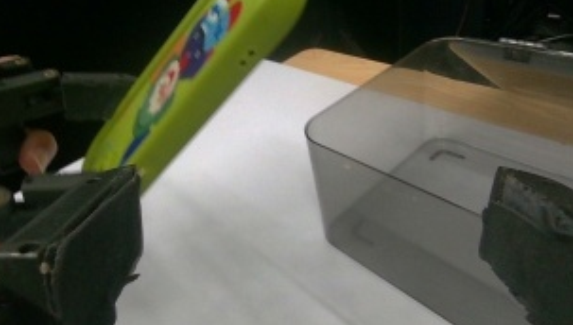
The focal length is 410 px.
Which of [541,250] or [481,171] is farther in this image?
[481,171]

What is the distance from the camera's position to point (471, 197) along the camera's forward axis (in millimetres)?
329

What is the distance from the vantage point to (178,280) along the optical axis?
1.025ft

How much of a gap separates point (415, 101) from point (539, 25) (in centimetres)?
190.1

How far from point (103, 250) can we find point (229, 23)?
0.327 feet

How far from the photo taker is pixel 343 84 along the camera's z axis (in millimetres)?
515

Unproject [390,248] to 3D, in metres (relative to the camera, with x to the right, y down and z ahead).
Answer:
(0.064, 0.053, 0.256)

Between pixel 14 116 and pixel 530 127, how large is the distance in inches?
13.95

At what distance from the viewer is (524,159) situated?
35.3 centimetres

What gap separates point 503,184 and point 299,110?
0.402 meters

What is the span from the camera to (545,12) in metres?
1.862

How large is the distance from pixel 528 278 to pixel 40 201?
0.149 m

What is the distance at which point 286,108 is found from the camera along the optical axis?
49.0 cm

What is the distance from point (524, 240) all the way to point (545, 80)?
0.274 meters

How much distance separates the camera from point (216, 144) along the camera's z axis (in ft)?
1.491

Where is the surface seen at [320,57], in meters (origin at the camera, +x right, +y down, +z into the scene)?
(0.051, -0.160, 0.631)

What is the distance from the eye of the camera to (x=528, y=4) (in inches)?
67.32

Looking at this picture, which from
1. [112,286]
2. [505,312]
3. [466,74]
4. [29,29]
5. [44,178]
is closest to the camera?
[112,286]

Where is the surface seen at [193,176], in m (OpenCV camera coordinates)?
(-0.095, 0.014, 0.415)

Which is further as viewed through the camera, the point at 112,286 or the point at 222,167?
the point at 222,167

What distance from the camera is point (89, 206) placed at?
0.071 metres

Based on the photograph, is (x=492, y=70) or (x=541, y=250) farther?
(x=492, y=70)

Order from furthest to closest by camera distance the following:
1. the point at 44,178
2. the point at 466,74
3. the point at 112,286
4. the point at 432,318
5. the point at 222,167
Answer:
the point at 222,167 > the point at 466,74 > the point at 432,318 > the point at 44,178 > the point at 112,286
